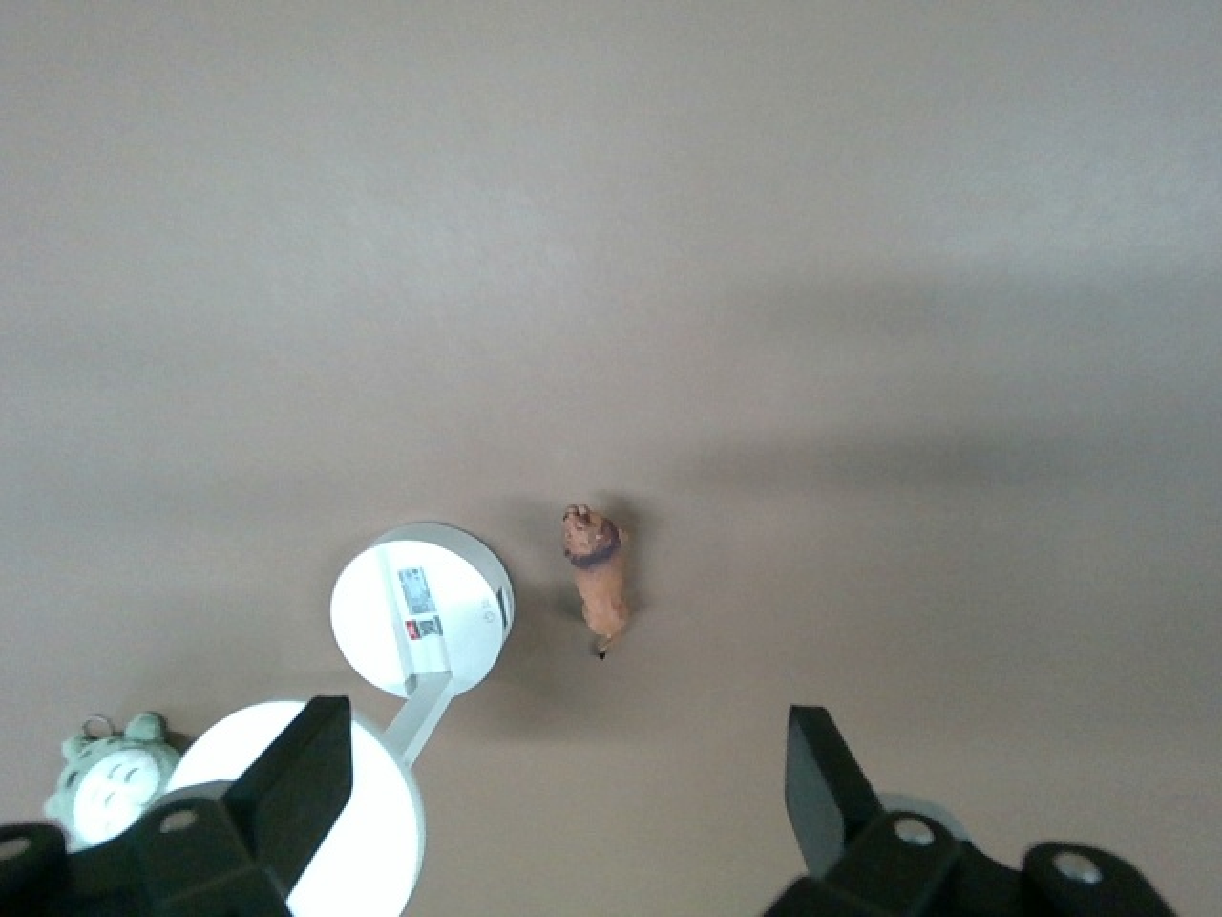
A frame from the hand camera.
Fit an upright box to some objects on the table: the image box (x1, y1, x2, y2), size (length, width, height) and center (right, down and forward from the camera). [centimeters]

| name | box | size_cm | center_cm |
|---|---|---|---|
| brown dog figurine | [563, 504, 630, 659] | [12.5, 3.2, 7.6] | [-0.4, 8.4, 47.3] |

